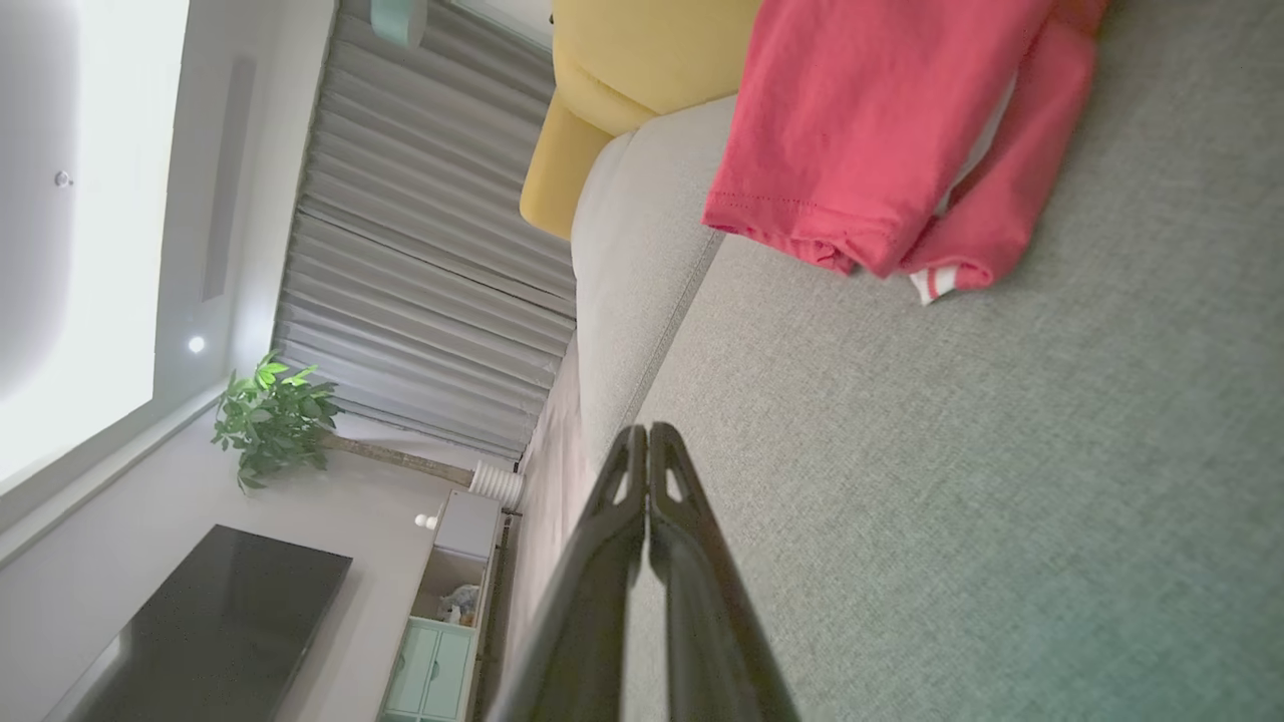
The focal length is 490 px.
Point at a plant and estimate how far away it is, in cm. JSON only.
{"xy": [272, 416], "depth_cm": 291.1}
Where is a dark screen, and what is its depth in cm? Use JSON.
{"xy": [212, 623], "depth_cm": 211.1}
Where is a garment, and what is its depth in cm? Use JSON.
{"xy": [873, 131], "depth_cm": 18.0}
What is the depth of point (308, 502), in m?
2.968
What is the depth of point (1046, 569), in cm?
11.3
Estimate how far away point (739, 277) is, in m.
0.315
